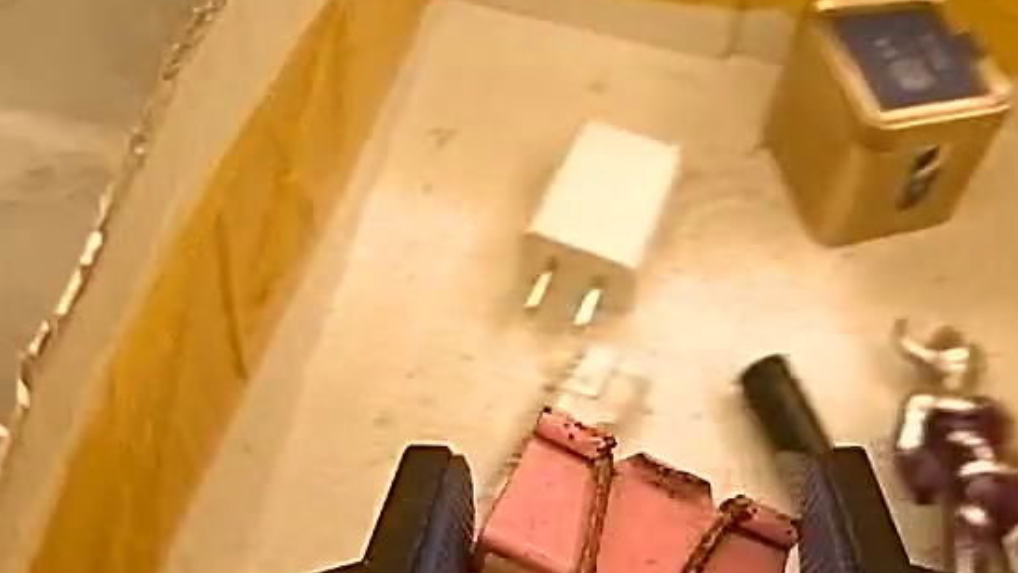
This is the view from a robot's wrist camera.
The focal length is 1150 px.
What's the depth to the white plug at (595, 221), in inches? Depth: 11.2 inches.
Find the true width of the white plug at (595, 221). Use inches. Something like 1.1 inches.
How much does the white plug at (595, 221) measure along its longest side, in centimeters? I'd say 5.0 centimeters.
